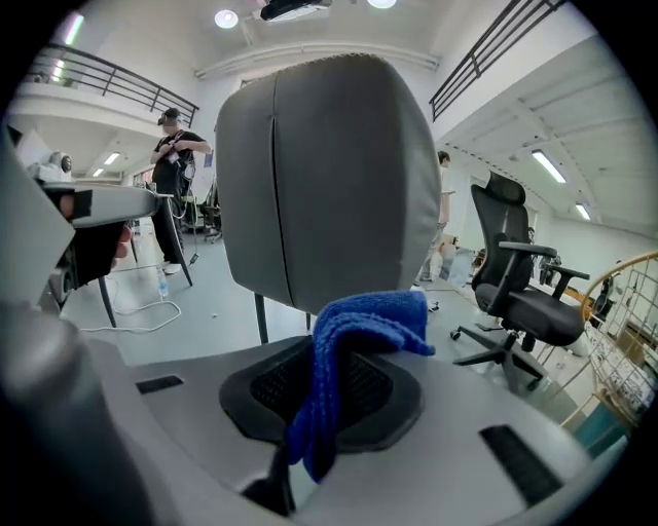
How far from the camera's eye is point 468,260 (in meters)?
2.518

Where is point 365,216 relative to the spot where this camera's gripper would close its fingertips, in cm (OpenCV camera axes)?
(5.1, -10.7, 7.2)

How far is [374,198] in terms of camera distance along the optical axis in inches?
6.51

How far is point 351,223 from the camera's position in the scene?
0.620 ft

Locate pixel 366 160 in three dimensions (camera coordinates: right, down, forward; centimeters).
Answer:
(4.1, -11.0, 14.9)

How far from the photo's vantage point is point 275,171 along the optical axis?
0.643 feet

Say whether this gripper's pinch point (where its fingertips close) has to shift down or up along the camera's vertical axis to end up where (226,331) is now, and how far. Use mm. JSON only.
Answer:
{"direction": "down", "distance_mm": 327}

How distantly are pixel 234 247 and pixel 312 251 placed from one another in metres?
0.197

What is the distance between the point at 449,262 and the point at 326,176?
343.9cm

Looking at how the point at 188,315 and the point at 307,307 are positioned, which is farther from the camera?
the point at 188,315

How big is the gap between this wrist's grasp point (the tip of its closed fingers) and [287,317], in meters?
0.937

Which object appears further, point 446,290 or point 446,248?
point 446,248

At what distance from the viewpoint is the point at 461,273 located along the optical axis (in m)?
2.596

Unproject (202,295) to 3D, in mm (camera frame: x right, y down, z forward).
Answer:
(-964, 256, 986)

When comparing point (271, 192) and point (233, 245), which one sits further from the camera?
point (233, 245)

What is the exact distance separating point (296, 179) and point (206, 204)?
14.191 ft

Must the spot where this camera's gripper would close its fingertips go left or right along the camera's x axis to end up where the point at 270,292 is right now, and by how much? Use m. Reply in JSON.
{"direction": "left", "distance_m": 0.118}

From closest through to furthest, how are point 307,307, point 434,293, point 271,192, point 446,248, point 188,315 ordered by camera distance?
point 271,192 → point 307,307 → point 188,315 → point 434,293 → point 446,248

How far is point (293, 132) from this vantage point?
0.160 meters

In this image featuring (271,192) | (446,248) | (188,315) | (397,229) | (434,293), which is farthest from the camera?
(446,248)

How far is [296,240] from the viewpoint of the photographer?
0.767 feet

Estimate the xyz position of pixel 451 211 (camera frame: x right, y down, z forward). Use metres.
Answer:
(2.733, -1.127, 2.826)

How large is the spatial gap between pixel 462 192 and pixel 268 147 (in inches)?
165.37

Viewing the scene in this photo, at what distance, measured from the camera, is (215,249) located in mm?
2207

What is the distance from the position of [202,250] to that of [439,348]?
306.4 cm

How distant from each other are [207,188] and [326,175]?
4.677m

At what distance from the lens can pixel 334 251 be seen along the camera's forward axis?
0.217m
